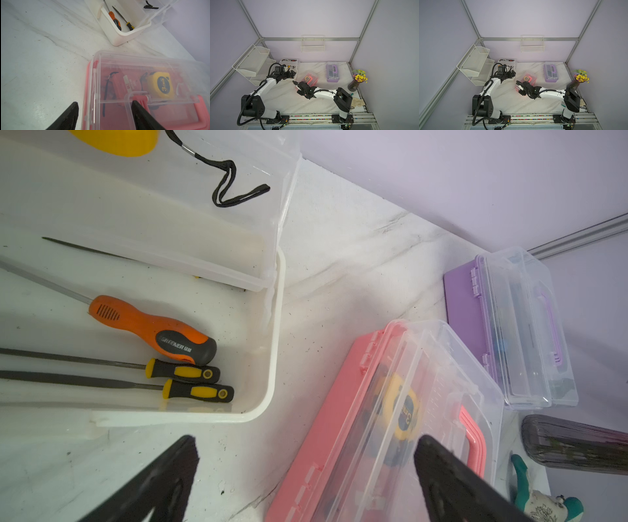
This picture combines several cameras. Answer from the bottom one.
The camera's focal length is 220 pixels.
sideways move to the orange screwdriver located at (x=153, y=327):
left 13.5 cm
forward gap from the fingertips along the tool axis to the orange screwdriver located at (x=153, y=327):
10.6 cm
